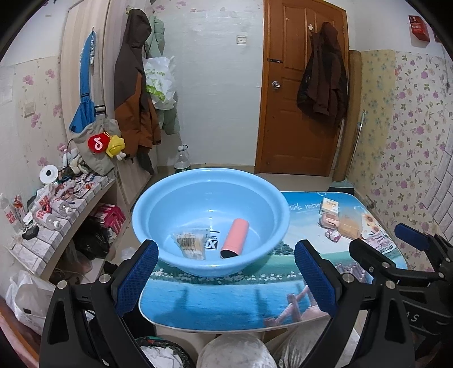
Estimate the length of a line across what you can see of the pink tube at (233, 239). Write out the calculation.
Physical size ≈ 3.3 cm
Edge pixels: (226, 236), (244, 243)
Size in the image = √((244 - 226)² + (243 - 236)²) = 19 px
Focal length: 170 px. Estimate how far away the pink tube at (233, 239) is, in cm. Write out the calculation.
Distance from the camera = focal length × physical size / size in the image = 170 × 3.3 / 19 = 29.5 cm
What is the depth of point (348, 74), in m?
1.069
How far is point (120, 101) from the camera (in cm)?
72.5
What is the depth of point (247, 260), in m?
0.184
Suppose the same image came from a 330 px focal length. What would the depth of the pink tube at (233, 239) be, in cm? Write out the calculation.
Distance from the camera = focal length × physical size / size in the image = 330 × 3.3 / 19 = 57.3 cm
